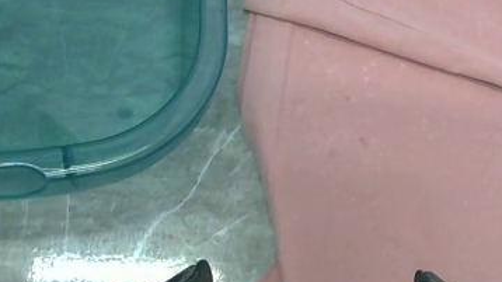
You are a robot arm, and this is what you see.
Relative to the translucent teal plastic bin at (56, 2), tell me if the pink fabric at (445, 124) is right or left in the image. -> Right
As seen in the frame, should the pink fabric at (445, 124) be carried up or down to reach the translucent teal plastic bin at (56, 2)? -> Up
